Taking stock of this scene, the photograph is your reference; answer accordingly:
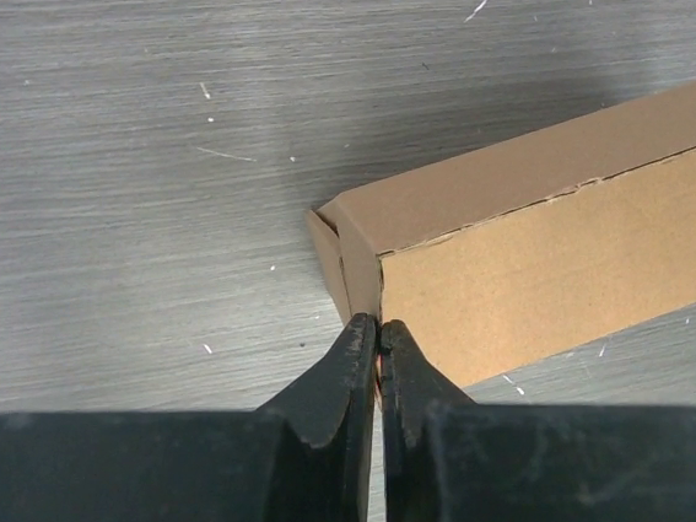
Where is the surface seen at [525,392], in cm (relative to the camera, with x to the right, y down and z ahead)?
(13.8, 10.1, 40.1)

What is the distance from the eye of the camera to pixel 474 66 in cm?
35.5

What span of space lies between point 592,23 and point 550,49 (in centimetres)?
3.6

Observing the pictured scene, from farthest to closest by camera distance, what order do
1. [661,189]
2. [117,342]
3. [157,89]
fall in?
[117,342], [157,89], [661,189]

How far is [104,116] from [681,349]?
0.46 meters

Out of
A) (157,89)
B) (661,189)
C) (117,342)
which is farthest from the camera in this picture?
(117,342)

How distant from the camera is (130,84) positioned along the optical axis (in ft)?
1.08

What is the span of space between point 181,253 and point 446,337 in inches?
8.48

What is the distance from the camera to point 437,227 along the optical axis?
0.18 m

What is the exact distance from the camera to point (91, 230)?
0.34 m

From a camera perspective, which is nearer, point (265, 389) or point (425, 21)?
point (425, 21)

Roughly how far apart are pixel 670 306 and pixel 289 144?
0.24m

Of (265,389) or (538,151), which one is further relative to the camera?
(265,389)

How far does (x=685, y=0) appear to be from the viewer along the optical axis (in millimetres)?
366

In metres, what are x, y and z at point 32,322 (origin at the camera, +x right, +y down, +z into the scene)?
(-0.198, 0.039, 0.346)

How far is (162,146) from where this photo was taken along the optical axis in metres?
0.34

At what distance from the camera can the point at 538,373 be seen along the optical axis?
0.40 metres

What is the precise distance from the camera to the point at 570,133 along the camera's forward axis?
0.21m

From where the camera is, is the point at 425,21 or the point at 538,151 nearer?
the point at 538,151

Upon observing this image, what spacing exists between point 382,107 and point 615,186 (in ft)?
0.64

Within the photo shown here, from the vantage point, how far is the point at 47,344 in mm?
349

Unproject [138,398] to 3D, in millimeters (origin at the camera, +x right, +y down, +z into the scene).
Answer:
(-139, 92, 363)

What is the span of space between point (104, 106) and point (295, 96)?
0.12 metres
